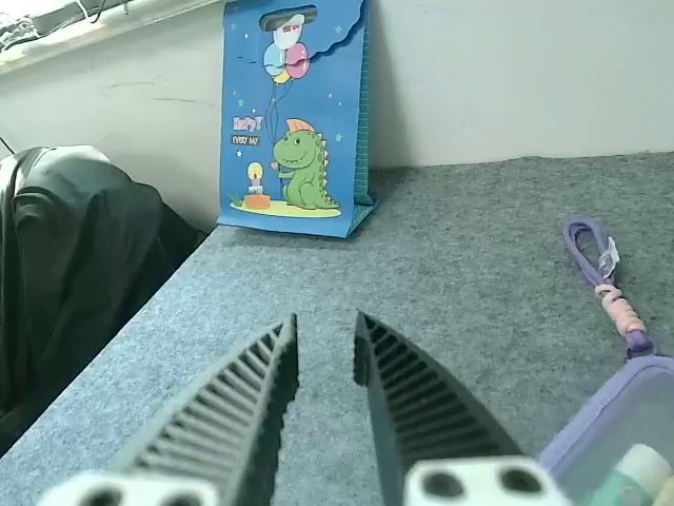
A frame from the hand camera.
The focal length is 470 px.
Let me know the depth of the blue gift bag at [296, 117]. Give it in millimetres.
approx. 522 millimetres

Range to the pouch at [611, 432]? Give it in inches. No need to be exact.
approx. 11 inches

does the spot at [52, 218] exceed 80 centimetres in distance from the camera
no

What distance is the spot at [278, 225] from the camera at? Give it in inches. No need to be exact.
approx. 21 inches

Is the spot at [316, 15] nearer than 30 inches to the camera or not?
yes

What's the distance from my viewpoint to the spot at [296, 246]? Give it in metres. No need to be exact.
approx. 0.53 metres

